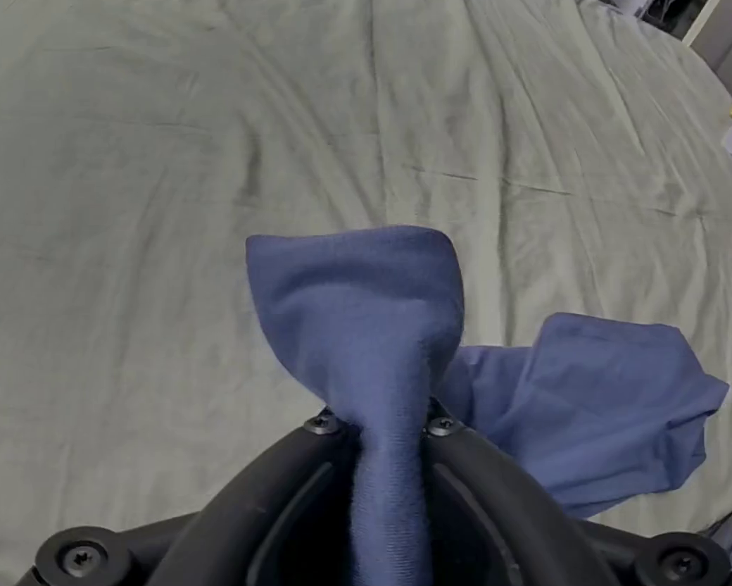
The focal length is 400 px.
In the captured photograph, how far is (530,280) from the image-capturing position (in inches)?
13.04

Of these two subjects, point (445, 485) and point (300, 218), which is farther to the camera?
point (300, 218)

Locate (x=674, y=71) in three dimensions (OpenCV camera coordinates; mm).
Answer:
(766, -514, 682)

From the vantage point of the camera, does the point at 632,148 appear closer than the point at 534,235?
No

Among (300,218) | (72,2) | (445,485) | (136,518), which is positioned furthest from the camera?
(72,2)

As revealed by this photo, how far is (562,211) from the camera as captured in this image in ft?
1.234

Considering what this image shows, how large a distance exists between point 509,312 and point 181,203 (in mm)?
280

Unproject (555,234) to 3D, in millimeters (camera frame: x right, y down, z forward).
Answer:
(185, -52, 360)

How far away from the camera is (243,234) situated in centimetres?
29.9

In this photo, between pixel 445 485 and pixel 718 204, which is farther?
pixel 718 204

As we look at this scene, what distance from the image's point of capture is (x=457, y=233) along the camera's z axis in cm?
33.6

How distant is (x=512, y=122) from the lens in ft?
1.389

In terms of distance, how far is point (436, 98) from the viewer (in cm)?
41.3

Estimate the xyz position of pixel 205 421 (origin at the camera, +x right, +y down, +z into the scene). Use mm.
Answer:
(-102, 85, 239)

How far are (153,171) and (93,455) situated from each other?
0.231 meters

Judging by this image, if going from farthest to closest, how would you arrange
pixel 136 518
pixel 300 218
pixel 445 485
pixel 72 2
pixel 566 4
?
pixel 566 4 > pixel 72 2 > pixel 300 218 > pixel 136 518 > pixel 445 485

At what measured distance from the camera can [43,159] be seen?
0.287 meters

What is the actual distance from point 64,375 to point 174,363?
84 millimetres

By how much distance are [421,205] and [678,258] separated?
33.6 centimetres

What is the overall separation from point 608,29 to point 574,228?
2.360 feet

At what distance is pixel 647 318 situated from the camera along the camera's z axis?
1.117 feet

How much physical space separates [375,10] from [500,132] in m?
0.282

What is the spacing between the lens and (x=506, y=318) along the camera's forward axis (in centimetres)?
30.9
